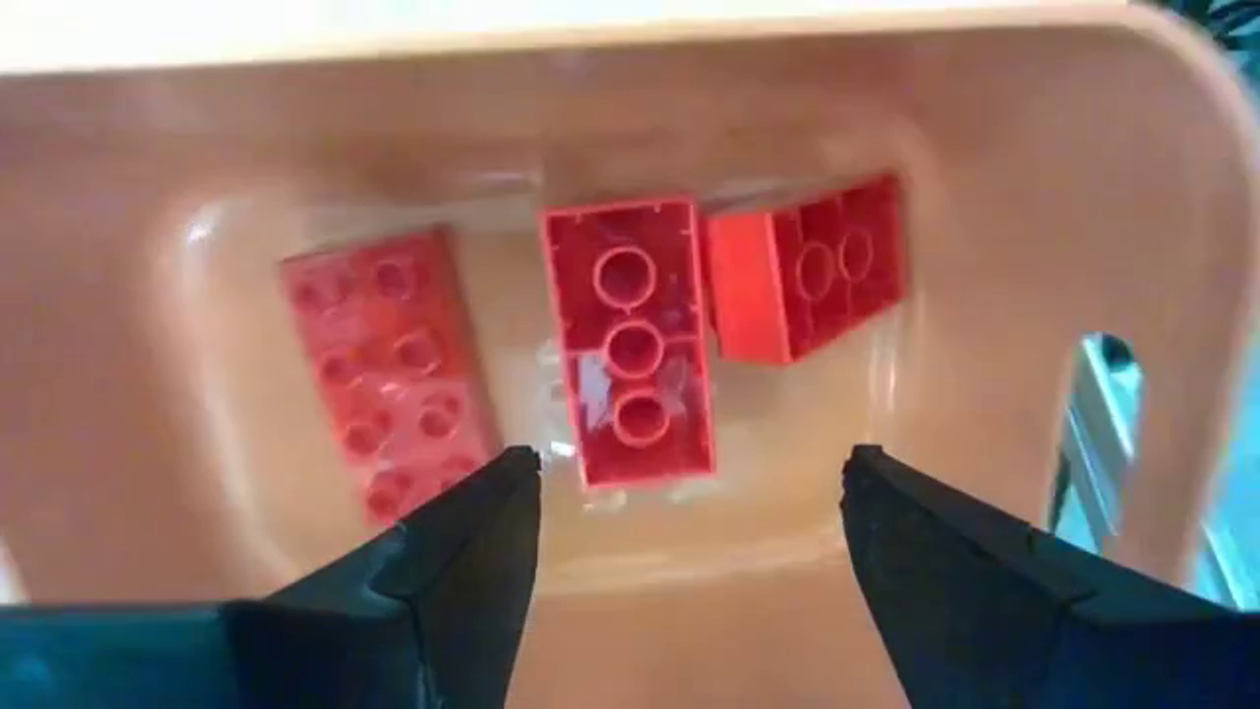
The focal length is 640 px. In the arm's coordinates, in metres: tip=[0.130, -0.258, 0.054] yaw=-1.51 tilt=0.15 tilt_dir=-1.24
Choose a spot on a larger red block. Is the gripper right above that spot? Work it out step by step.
Larger red block: pixel (375, 294)
Going straight down, the gripper lands at: (658, 398)
Offset right in the picture ≈ -0.062 m
Offset up in the picture ≈ 0.022 m
Picture right, in the arm's axes = (cos(yaw), sin(yaw)) = (cos(-1.51), sin(-1.51)) = (0.061, -0.998)
Picture up, in the arm's axes = (-sin(yaw), cos(yaw)) = (0.998, 0.061)
Move = offset right × picture right + offset up × picture up = -0.062 × (0.061, -0.998) + 0.022 × (0.998, 0.061) = (0.018, 0.063) m
Target = tip + move = (0.130, -0.258) + (0.018, 0.063) = (0.148, -0.195) m
Length of the move = √(0.018² + 0.063²) = 0.066 m
Lined up (within 0.02 m)? 0.066 ≥ 0.02, so no
